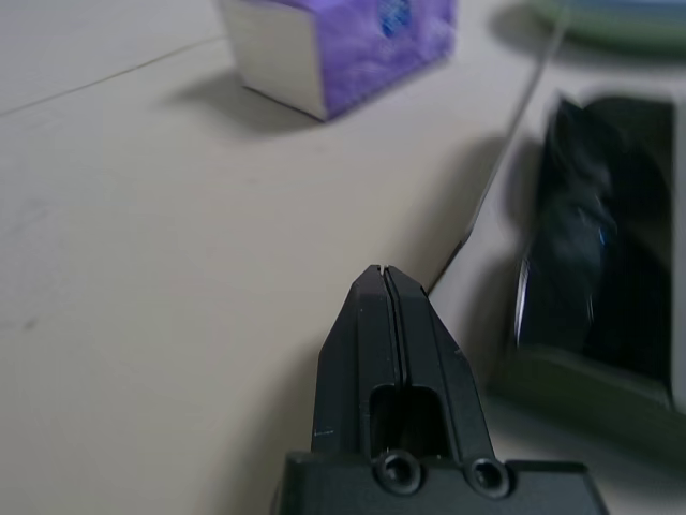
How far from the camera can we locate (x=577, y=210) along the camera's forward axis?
0.14 meters

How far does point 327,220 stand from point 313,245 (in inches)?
0.65

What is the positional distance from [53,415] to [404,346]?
0.408 ft

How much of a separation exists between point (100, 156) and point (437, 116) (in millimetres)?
205

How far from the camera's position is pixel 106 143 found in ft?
0.88

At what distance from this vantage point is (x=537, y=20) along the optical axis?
333mm

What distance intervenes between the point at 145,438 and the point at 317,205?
0.388ft

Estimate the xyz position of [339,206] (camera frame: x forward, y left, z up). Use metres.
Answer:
(0.198, 0.001, 0.025)

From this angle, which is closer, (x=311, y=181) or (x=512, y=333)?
(x=512, y=333)

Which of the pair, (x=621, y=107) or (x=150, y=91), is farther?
(x=150, y=91)

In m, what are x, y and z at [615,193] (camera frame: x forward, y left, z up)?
(0.145, -0.095, 0.023)

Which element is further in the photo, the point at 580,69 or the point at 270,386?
the point at 580,69

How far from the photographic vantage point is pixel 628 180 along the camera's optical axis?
0.14 m

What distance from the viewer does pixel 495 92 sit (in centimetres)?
25.8

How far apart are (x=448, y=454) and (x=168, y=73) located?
1.168 feet

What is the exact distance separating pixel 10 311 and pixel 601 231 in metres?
0.23

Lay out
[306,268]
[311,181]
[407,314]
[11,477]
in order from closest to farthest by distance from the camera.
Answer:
[407,314] → [11,477] → [306,268] → [311,181]

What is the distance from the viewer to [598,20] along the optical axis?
0.902ft

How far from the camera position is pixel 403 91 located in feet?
0.89

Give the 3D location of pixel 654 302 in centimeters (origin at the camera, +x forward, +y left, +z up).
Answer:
(10.9, -8.2, -1.1)

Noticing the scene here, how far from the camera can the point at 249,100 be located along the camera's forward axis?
285 millimetres

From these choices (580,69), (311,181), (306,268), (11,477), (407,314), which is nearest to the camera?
(407,314)

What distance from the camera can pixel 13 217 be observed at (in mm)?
221
